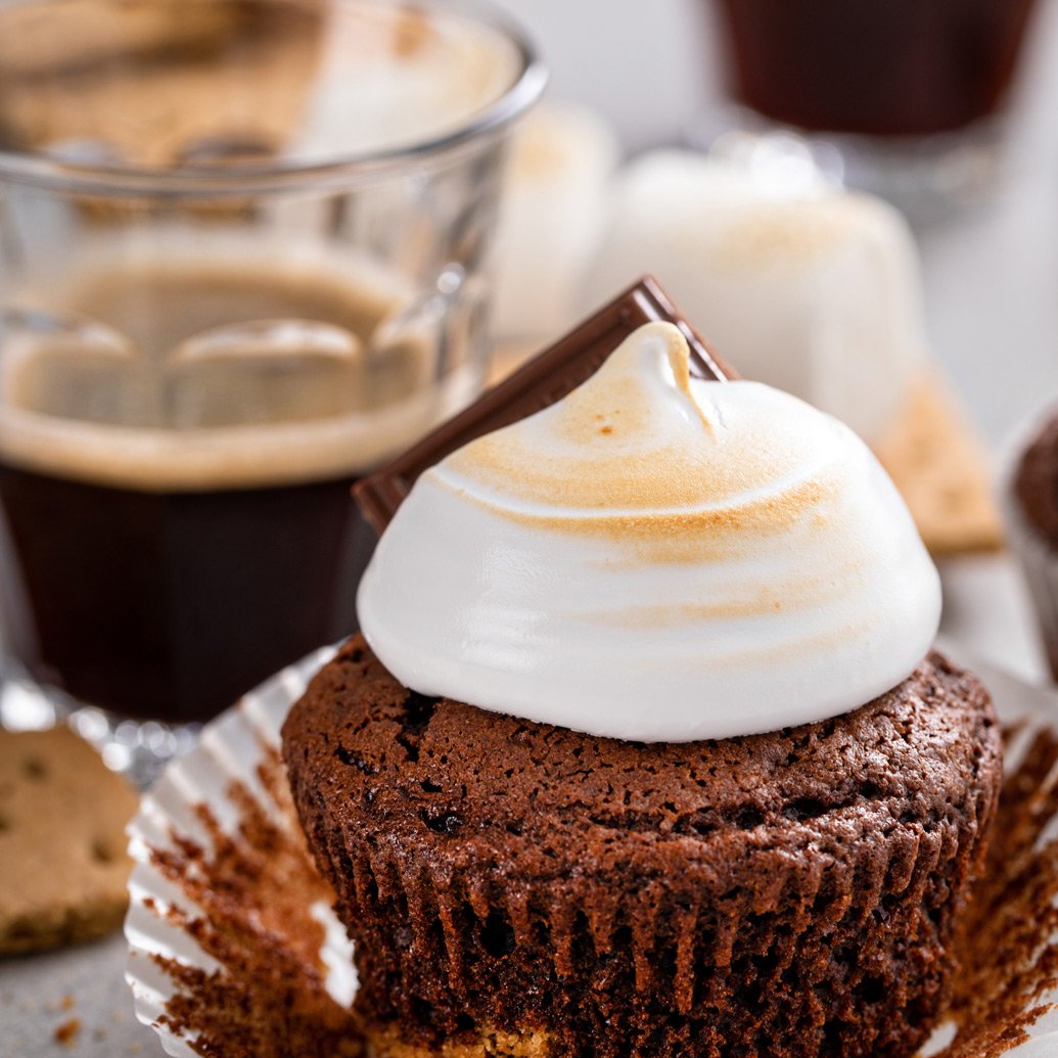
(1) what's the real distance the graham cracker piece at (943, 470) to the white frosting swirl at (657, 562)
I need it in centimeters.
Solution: Approximately 15.0cm.
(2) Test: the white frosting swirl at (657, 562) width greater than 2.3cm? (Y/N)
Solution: Y
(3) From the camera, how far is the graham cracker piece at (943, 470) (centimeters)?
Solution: 45.0cm, roughly.
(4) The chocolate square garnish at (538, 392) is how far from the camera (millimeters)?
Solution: Looks like 333mm.
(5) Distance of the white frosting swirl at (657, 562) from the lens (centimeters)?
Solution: The white frosting swirl at (657, 562) sits about 30.6cm away.
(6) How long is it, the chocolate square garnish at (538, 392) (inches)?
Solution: Somewhere around 1.5in.
